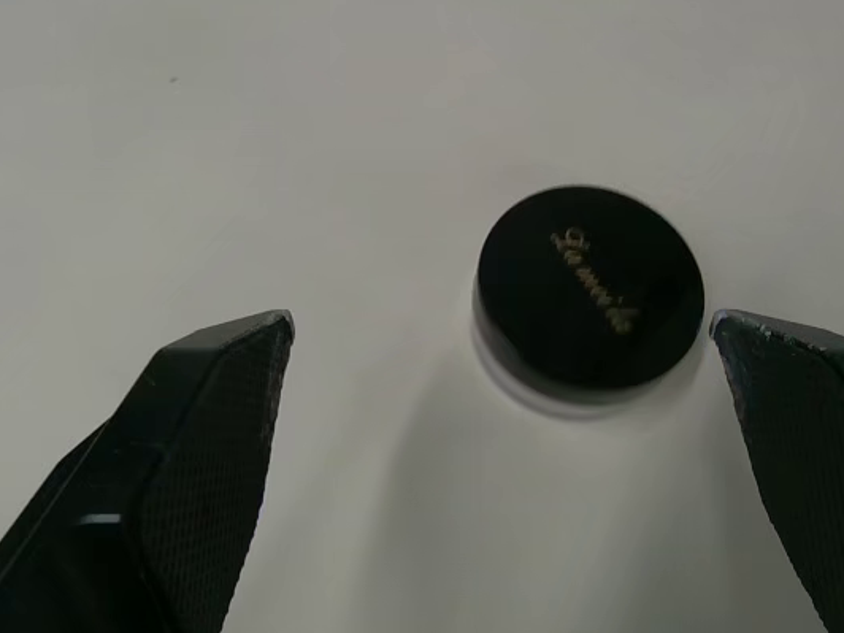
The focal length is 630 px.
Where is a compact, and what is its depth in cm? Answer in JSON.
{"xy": [590, 291], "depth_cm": 15.1}
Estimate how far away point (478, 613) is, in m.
0.14
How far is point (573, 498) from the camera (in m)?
0.15
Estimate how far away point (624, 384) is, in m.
0.14
